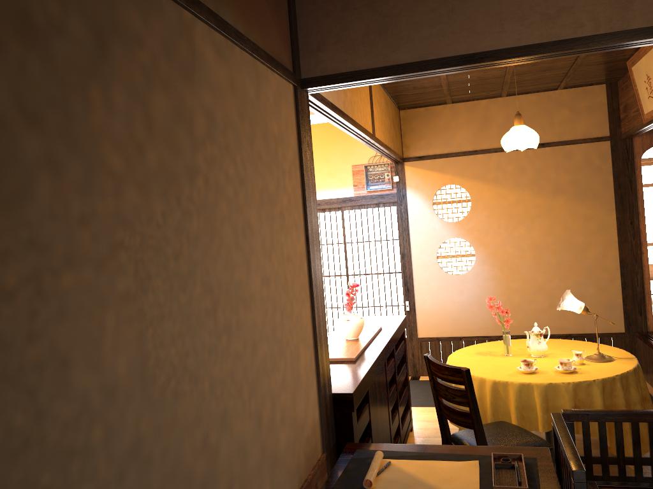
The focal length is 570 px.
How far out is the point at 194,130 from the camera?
5.32ft

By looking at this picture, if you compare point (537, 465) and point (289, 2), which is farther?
point (289, 2)

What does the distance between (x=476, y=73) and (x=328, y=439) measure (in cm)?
364

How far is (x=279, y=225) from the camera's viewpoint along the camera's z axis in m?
2.26

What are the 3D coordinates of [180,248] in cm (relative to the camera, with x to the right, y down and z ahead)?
(-38, 5, 149)

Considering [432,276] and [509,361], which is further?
[432,276]

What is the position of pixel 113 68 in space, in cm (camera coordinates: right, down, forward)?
(-48, -36, 127)

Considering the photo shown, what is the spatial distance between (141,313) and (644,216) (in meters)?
5.83

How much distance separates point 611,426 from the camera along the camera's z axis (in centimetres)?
357

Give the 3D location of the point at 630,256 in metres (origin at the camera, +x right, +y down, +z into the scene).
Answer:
(3.14, 0.30, 5.84)

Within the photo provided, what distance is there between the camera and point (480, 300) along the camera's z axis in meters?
6.24

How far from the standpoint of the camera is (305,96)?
106 inches

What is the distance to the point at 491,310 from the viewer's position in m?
4.35

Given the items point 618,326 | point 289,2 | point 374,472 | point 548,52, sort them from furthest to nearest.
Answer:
point 618,326 > point 289,2 > point 548,52 > point 374,472

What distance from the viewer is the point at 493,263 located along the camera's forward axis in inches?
244

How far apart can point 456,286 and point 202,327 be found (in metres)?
5.07

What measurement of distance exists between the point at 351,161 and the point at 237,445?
508 centimetres

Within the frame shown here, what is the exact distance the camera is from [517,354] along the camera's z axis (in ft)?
14.1

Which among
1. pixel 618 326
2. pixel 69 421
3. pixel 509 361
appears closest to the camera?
pixel 69 421

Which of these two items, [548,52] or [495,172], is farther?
[495,172]

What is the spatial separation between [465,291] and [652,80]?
9.14 ft

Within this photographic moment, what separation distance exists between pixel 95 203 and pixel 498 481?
1768 millimetres

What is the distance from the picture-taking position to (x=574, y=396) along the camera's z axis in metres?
3.52
